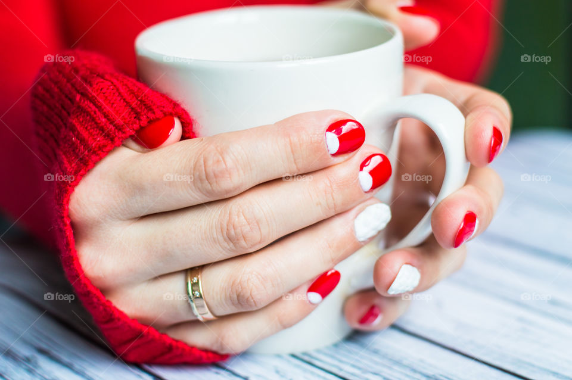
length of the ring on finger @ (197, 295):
18 millimeters
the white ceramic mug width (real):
95 millimeters
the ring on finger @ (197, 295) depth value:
249 millimeters
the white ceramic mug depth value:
227 millimeters
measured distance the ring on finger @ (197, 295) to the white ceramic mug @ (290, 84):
74 millimeters
